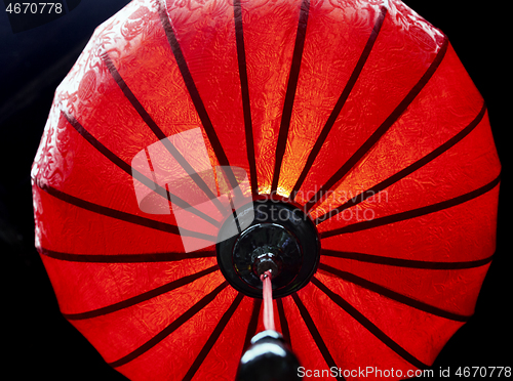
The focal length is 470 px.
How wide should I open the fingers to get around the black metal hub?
0.078 m
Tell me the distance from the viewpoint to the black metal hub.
0.355 m
